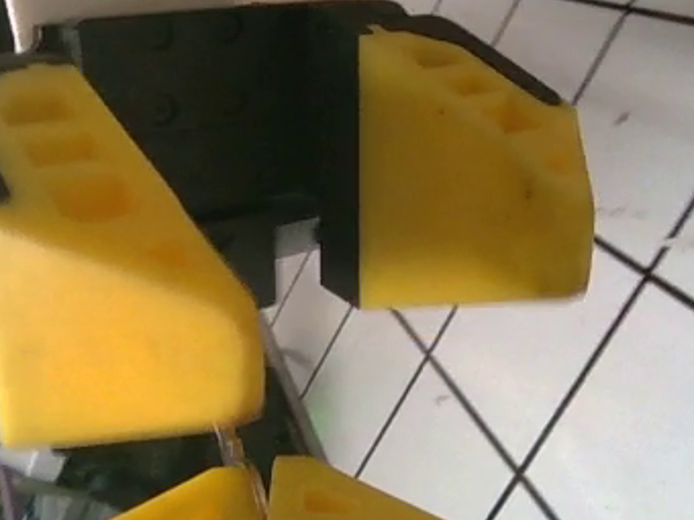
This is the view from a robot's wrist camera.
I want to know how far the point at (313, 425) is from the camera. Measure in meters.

About 0.530 meters

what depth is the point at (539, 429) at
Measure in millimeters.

About 359 millimeters

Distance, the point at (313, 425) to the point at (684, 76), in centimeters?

About 30.3 centimeters

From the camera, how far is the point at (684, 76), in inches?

About 13.9 inches

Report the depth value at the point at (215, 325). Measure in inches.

About 3.6 inches

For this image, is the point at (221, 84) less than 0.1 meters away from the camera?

No

